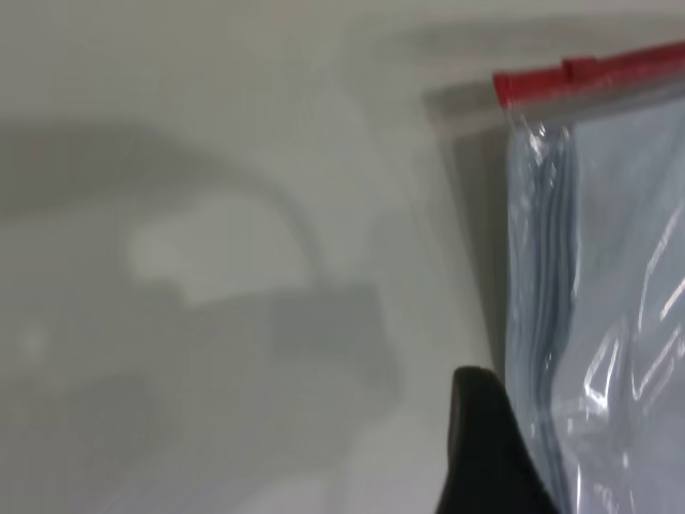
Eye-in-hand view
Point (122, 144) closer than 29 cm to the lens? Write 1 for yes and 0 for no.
1

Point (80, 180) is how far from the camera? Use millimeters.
189 mm.

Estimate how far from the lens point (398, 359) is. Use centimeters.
23 cm.

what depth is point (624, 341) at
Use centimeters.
28 cm.

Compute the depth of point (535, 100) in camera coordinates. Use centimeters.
23 cm.

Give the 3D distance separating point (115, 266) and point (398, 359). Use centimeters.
10 cm.

